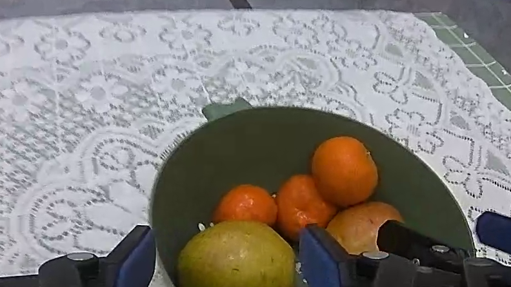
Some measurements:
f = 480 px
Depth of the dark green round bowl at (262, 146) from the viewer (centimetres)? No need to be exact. Looks like 34 centimetres.
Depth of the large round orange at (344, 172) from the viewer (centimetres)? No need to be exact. Looks like 31 centimetres.
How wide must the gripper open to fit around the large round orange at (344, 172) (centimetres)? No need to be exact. 4 centimetres, roughly.
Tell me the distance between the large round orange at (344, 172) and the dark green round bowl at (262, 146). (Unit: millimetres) Close to 62 millimetres.
